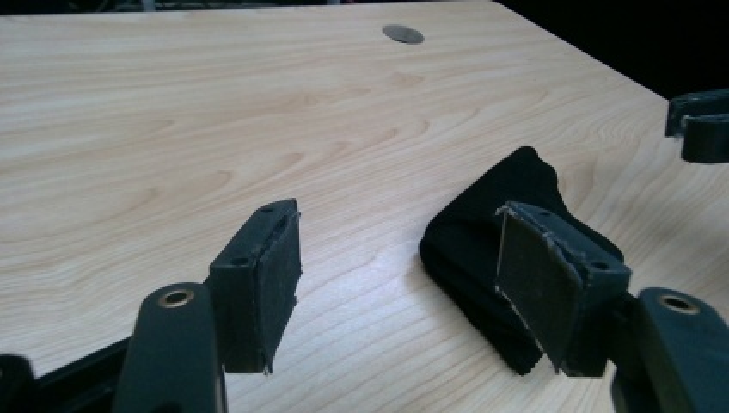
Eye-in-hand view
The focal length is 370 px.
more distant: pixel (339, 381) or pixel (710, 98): pixel (710, 98)
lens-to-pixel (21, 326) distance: 155 mm
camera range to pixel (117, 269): 179 mm
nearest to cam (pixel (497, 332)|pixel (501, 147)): pixel (497, 332)
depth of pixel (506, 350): 180 mm
